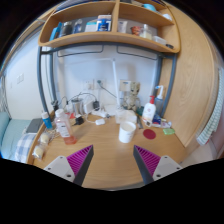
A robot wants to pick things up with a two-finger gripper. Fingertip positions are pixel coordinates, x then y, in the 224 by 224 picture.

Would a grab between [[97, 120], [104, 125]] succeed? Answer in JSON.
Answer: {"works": true}

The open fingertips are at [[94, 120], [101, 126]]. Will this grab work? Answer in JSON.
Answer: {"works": true}

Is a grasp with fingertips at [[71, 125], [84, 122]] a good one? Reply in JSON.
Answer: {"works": false, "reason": "misses"}

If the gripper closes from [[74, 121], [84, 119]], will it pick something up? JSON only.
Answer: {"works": true}

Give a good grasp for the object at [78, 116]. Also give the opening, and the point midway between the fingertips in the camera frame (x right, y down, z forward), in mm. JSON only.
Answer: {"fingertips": [[73, 121], [85, 118]], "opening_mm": 86, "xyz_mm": [-211, 56, 535]}

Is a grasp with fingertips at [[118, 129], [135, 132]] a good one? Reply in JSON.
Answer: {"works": true}

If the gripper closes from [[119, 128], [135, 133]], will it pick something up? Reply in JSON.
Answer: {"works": true}

